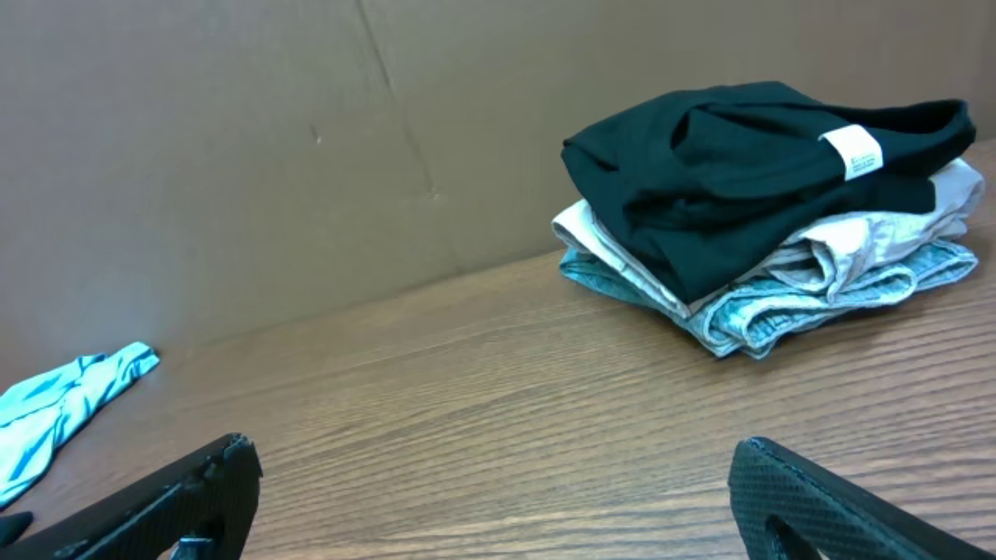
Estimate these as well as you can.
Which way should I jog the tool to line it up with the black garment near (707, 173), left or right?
right
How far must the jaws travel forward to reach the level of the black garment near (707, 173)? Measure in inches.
10.3
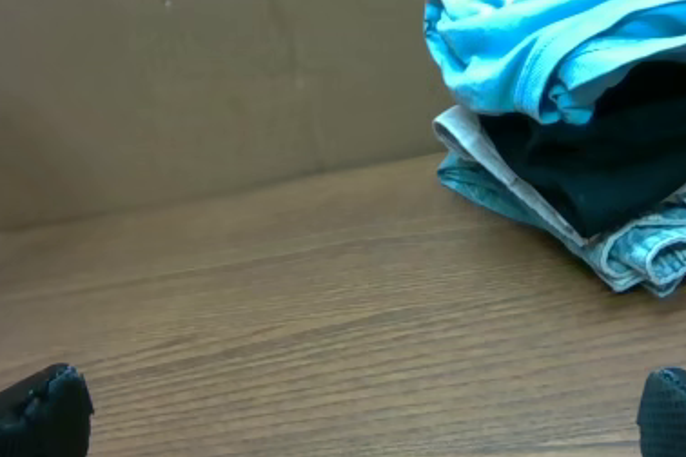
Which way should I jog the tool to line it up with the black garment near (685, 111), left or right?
right
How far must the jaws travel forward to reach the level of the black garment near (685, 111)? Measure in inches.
9.5
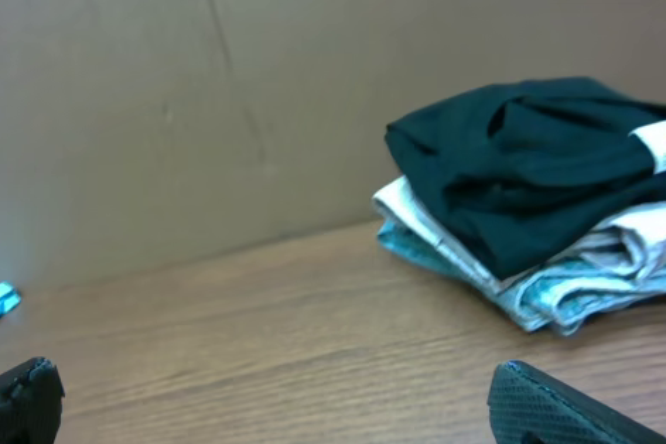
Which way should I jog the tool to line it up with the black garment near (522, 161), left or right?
right
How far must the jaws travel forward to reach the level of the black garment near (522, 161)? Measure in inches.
9.7
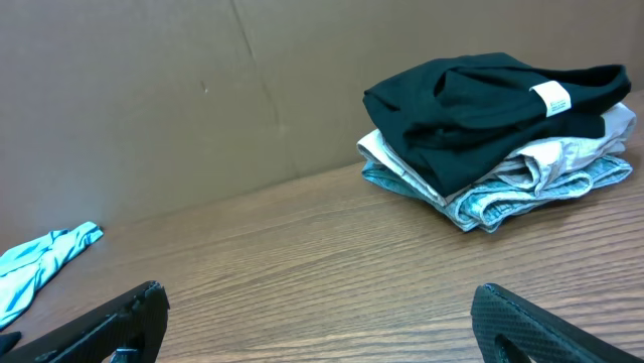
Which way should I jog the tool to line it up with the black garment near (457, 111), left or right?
right
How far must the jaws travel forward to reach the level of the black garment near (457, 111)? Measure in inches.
10.3
